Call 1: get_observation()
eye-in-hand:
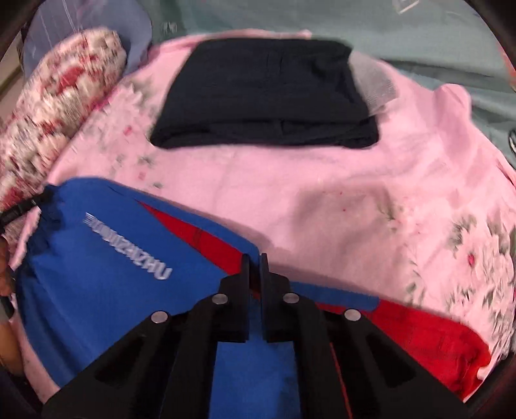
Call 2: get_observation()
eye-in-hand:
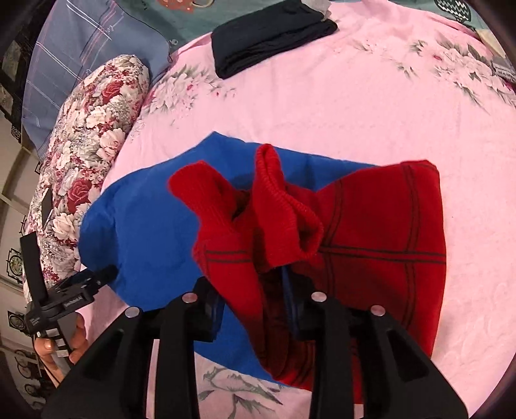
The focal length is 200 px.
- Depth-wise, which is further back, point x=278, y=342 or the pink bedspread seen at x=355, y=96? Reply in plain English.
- My answer is the pink bedspread seen at x=355, y=96.
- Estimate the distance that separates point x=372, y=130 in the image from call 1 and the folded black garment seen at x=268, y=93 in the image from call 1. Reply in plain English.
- Around 10.0cm, point to point.
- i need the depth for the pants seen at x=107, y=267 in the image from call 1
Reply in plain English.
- Around 13.2cm.
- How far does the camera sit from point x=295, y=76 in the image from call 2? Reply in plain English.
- The depth is 22.4cm.
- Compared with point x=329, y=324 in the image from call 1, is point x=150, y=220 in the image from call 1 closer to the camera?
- No.
